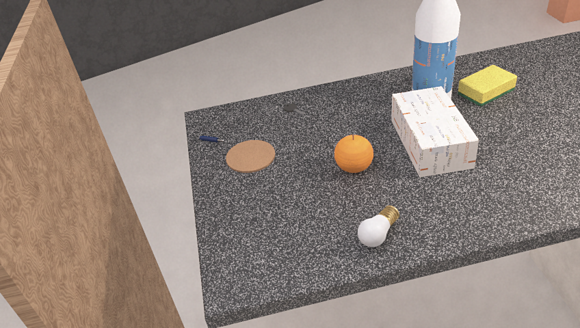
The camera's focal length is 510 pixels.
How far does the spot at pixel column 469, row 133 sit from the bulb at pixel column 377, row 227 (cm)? approx. 24 cm
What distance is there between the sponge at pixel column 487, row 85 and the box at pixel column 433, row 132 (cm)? approx. 22 cm
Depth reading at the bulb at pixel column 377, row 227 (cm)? approx. 73 cm
